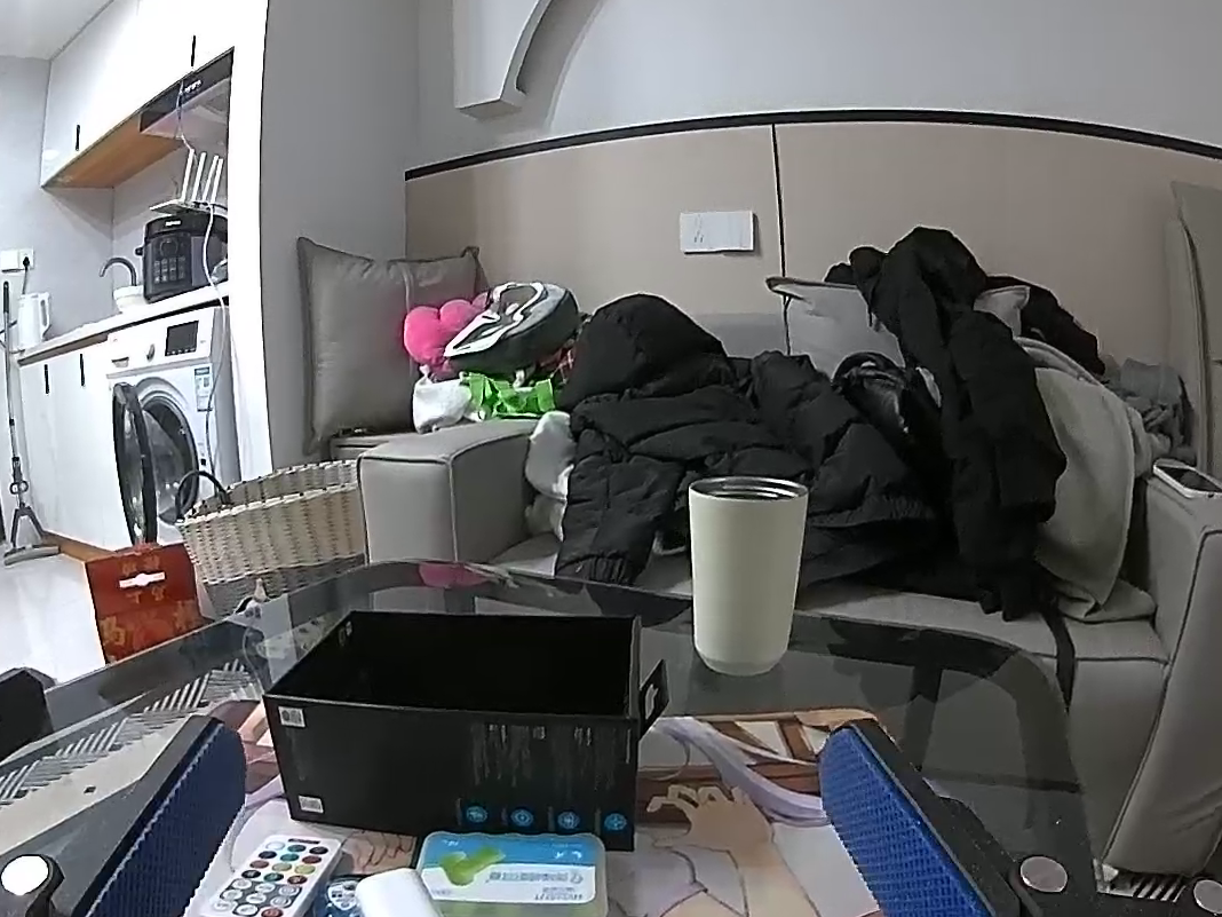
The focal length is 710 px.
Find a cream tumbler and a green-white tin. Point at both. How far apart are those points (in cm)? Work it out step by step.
Cream tumbler: at (745, 574), depth ~ 44.4 cm
Green-white tin: at (510, 894), depth ~ 25.0 cm
Gap across the image ~ 18.6 cm
Depth gap = 44.4 - 25.0 = 19.4 cm
Straight-line distance = sqrt(gap across the image**2 + depth gap**2) = sqrt(18.6**2 + 19.4**2) = 26.9 cm
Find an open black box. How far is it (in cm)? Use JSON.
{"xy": [462, 722], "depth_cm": 28.0}
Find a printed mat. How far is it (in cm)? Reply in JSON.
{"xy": [731, 883], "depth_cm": 26.8}
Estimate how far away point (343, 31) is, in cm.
145.3
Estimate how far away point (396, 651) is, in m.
0.39
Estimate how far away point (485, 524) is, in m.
1.06
